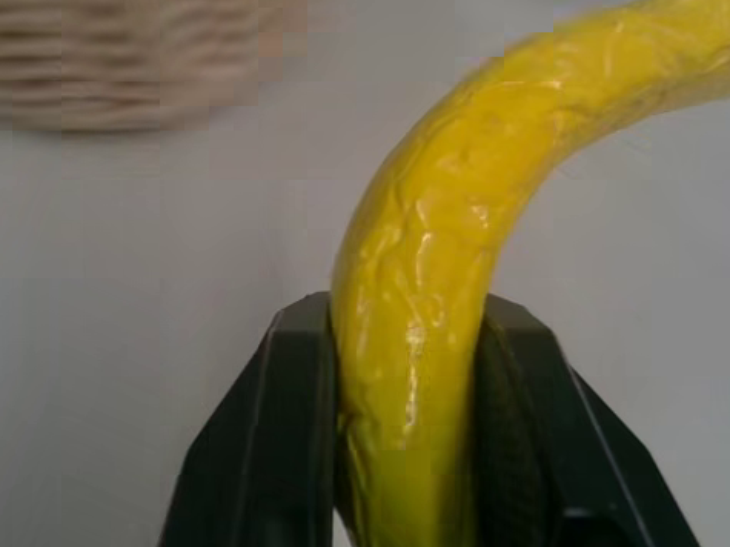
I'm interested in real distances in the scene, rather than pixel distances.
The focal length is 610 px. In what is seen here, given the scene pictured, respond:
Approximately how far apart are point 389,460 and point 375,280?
0.067ft

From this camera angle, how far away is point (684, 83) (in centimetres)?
8.5

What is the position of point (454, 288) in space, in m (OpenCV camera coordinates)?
(0.011, 0.002, 0.073)

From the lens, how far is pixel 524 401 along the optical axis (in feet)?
0.207

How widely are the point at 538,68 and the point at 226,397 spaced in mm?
57

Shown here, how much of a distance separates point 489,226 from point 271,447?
0.037 meters

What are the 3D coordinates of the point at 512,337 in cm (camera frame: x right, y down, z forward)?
(1.7, 0.7, 7.1)

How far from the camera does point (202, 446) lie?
61mm

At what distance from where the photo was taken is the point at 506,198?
0.077 metres

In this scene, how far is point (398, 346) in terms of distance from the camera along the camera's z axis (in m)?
0.070

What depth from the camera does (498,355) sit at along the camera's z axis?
0.229 ft

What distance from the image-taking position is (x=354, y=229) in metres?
0.078

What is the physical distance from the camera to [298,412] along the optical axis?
6.1 cm

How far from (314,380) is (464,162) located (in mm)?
33

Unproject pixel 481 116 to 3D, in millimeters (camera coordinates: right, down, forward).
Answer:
(15, -20, 78)

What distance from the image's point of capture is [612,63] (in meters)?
0.081

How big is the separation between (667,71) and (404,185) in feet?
0.133
